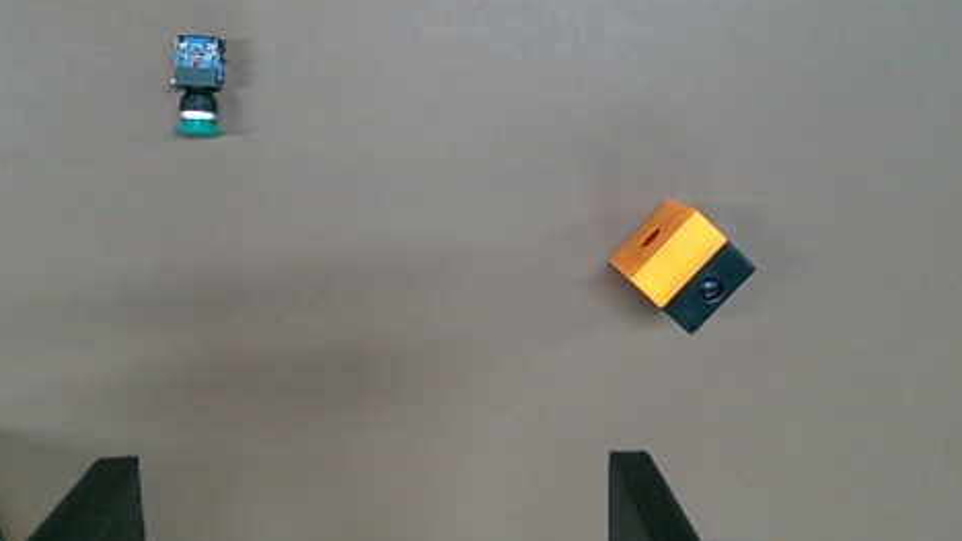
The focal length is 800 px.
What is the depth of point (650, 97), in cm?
65.8
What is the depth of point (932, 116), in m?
0.658
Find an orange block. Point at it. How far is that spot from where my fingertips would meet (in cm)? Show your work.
Where the fingertips would meet: at (375, 467), depth ≈ 16.4 cm
Orange block: at (677, 241), depth ≈ 59.4 cm
Forward = object depth - fingertip depth = 59.4 - 16.4 = 43.0 cm
Right of the fingertips ≈ 19.7 cm
Down from the fingertips ≈ -1.2 cm
Total distance = √(forward² + right² + down²) = √(43.0² + 19.7² + (-1.2)²) = 47.3 cm
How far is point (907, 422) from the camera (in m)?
0.683
